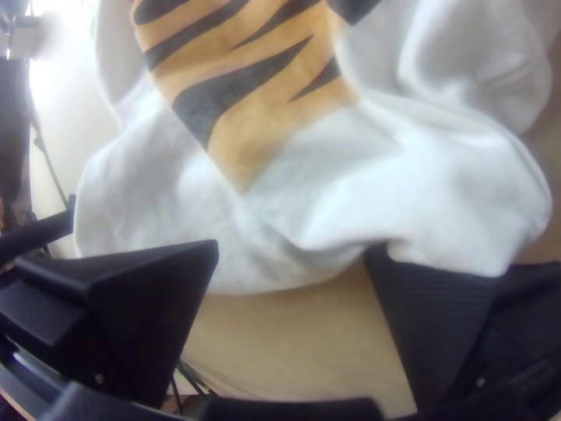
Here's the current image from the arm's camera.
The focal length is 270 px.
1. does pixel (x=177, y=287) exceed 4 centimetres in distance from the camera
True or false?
true
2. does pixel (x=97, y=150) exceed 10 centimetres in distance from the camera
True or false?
true
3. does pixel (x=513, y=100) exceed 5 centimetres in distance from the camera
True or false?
true
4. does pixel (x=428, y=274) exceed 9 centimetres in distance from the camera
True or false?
false
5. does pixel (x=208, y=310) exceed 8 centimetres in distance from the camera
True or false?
true
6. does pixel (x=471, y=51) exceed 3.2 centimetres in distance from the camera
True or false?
true
